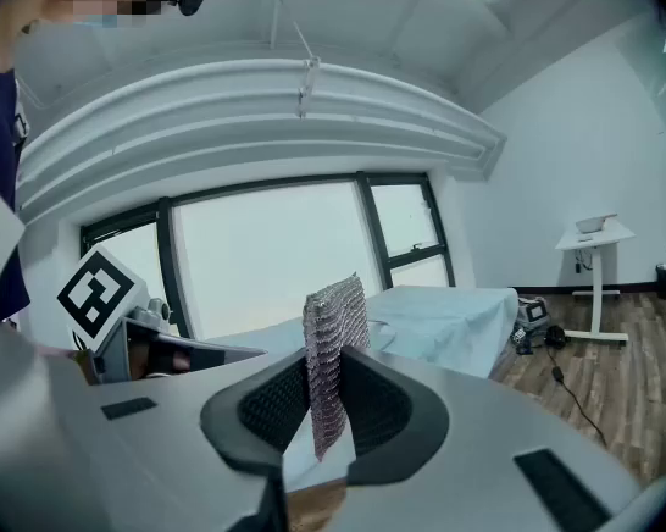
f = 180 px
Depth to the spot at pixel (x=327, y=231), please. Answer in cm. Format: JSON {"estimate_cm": 157.1}
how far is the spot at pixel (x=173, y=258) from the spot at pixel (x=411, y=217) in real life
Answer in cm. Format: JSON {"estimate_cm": 221.2}
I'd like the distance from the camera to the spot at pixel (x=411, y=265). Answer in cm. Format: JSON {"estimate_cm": 179.9}
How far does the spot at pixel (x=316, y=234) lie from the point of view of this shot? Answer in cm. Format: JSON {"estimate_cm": 154.0}
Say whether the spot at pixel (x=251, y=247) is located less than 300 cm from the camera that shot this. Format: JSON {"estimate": true}
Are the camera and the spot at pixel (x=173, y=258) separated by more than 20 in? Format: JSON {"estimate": true}
